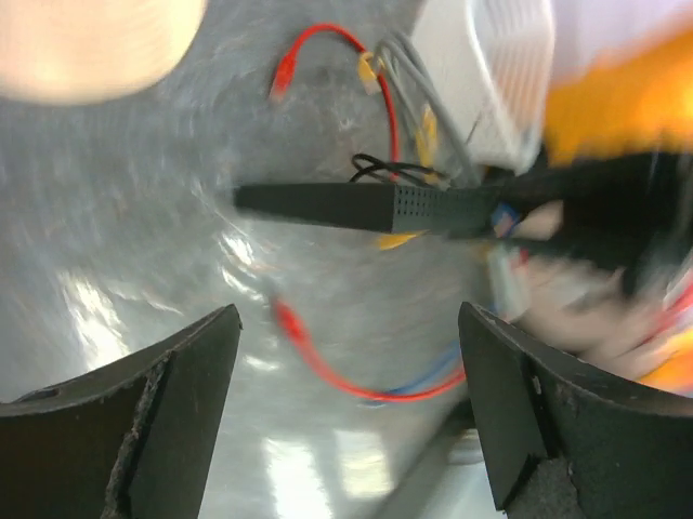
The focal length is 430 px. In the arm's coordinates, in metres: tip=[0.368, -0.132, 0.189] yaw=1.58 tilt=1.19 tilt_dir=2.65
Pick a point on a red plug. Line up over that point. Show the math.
Red plug: at (287, 64)
Spot straight below the gripper: (129, 305)
Offset right in the picture ≈ 0.125 m
Offset up in the picture ≈ 0.210 m
Picture right, in the arm's axes = (cos(yaw), sin(yaw)) = (cos(1.58), sin(1.58)) = (-0.009, 1.000)
Picture up, in the arm's axes = (-sin(yaw), cos(yaw)) = (-1.000, -0.009)
Move = offset right × picture right + offset up × picture up = 0.125 × (-0.009, 1.000) + 0.210 × (-1.000, -0.009) = (-0.211, 0.123) m
Goal = tip + move = (0.368, -0.132) + (-0.211, 0.123) = (0.157, -0.009) m
Distance to move = √((-0.211)² + 0.123²) = 0.244 m
Lined up to begin with (within 0.02 m)? 0.244 ≥ 0.02, so no
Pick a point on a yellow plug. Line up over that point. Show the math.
Yellow plug: at (369, 78)
Spot straight below the gripper: (129, 305)
Offset right in the picture ≈ 0.242 m
Offset up in the picture ≈ 0.244 m
Picture right, in the arm's axes = (cos(yaw), sin(yaw)) = (cos(1.58), sin(1.58)) = (-0.009, 1.000)
Picture up, in the arm's axes = (-sin(yaw), cos(yaw)) = (-1.000, -0.009)
Move = offset right × picture right + offset up × picture up = 0.242 × (-0.009, 1.000) + 0.244 × (-1.000, -0.009) = (-0.246, 0.240) m
Goal = tip + move = (0.368, -0.132) + (-0.246, 0.240) = (0.122, 0.108) m
Distance to move = √((-0.246)² + 0.240²) = 0.344 m
Lined up to begin with (within 0.02 m)? 0.344 ≥ 0.02, so no
